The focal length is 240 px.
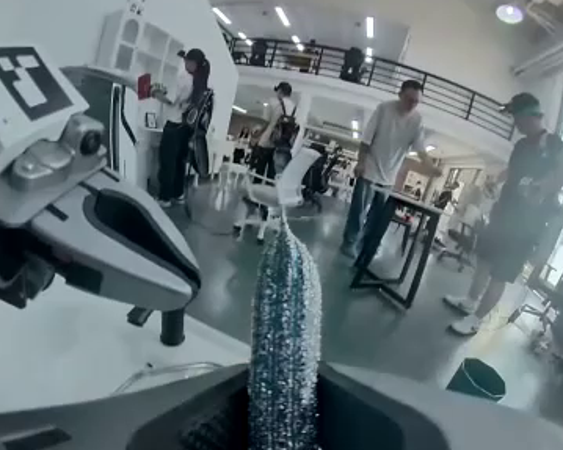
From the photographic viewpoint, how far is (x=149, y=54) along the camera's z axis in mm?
2116

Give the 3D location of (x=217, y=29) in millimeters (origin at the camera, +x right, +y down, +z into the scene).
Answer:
(-1019, -3048, 3047)

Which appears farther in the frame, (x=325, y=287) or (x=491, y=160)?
(x=491, y=160)

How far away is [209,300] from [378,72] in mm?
6429

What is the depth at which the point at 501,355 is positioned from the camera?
131.0cm

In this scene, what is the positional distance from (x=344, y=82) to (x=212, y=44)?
3.457m

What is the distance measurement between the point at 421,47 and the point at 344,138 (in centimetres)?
323.5

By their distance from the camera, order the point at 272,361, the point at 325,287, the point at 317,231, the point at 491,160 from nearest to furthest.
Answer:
the point at 272,361 < the point at 325,287 < the point at 317,231 < the point at 491,160

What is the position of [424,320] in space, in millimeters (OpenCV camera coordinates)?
(1151, 763, 1607)

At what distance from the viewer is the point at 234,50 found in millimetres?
5664

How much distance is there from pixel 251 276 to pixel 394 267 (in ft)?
5.448

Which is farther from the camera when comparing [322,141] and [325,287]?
[322,141]

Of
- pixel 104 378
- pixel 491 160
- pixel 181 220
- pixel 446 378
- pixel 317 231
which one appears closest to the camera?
pixel 104 378

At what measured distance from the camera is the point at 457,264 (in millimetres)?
3227

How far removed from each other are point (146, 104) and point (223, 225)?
177.8cm

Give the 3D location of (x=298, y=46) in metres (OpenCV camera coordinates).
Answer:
(0.400, -4.712, 5.403)

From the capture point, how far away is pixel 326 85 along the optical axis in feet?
17.582

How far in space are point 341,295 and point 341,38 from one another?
6.409m

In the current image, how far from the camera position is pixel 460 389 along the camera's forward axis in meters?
0.686

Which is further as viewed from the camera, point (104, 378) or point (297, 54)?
point (297, 54)

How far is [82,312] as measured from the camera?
15.65 inches

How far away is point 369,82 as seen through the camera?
5.262 m

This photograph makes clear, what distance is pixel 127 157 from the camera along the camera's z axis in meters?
1.326
